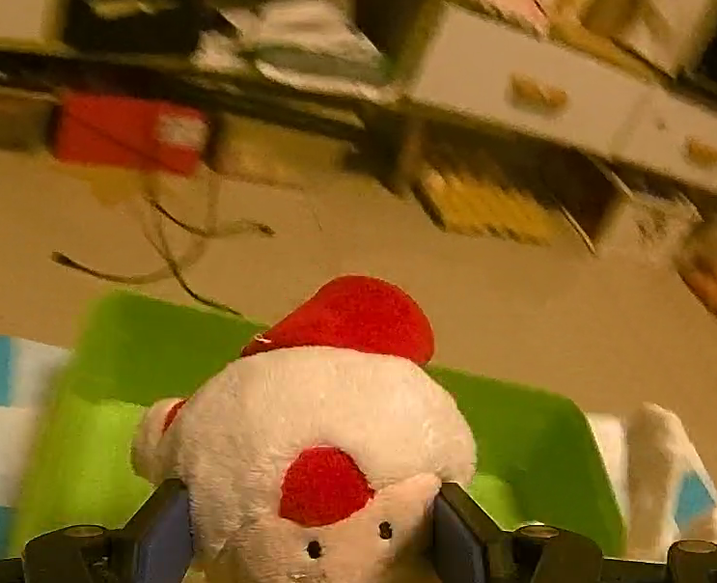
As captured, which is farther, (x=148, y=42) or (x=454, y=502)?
(x=148, y=42)

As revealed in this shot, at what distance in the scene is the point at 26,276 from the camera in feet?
2.75

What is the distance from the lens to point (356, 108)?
1119 millimetres

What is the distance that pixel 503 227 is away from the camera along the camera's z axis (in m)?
1.36

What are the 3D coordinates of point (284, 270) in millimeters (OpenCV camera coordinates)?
(-107, -30, 1038)

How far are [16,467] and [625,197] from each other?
1356mm

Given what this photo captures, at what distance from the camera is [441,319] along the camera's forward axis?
108.6 centimetres

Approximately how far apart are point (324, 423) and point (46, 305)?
772 millimetres

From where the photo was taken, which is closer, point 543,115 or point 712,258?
point 543,115

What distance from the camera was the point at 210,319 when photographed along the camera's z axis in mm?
321

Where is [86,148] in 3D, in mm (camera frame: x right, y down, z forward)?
(-412, -223, 1035)

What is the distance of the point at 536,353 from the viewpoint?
3.655 ft

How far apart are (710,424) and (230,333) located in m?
1.09

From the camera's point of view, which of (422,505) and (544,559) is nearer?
(544,559)

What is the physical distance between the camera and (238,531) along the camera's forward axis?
0.437 feet

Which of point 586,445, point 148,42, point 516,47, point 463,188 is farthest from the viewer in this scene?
point 463,188

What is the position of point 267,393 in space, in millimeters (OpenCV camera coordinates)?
(-18, 20, 143)

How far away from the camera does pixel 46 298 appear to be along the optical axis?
824 mm

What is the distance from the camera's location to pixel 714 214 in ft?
5.16

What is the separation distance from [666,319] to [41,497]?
1386 mm

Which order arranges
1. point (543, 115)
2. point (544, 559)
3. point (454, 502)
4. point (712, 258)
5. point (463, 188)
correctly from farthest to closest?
1. point (712, 258)
2. point (463, 188)
3. point (543, 115)
4. point (454, 502)
5. point (544, 559)

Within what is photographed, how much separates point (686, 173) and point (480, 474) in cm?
127.9

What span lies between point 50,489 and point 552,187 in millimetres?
1521
